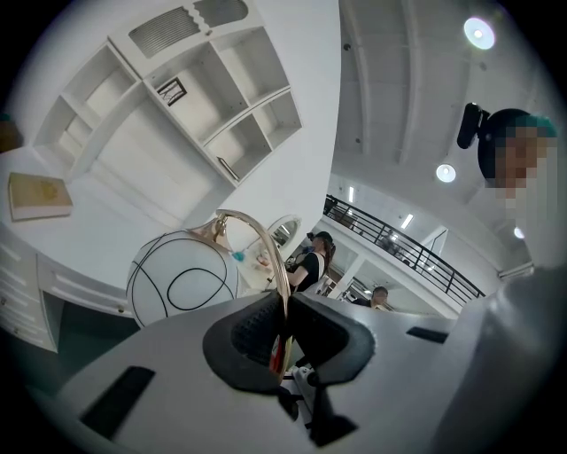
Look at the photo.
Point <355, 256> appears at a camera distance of 3.86 m.
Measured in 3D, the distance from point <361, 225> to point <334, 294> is 2.47 m.
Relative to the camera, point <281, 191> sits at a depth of 1.37 m.
